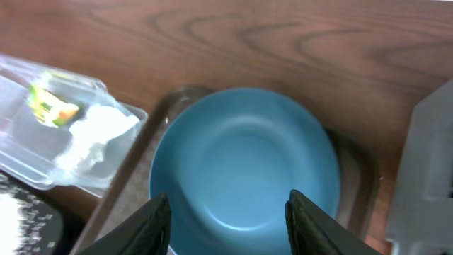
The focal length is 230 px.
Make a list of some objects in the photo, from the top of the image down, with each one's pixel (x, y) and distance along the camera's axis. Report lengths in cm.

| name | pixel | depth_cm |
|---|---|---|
| white plastic packet | [100, 125] | 33.5 |
| clear plastic container | [29, 149] | 38.9 |
| brown tray | [128, 191] | 31.9 |
| black speckled object | [49, 230] | 32.6 |

